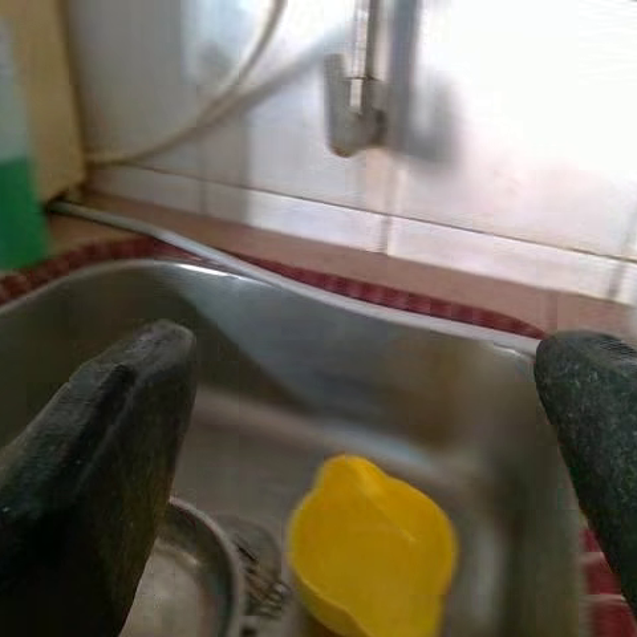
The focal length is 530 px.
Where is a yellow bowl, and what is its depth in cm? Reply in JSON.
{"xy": [372, 544], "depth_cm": 35.4}
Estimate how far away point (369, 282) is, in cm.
42.5
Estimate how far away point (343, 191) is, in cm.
46.4
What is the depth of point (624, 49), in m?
0.35
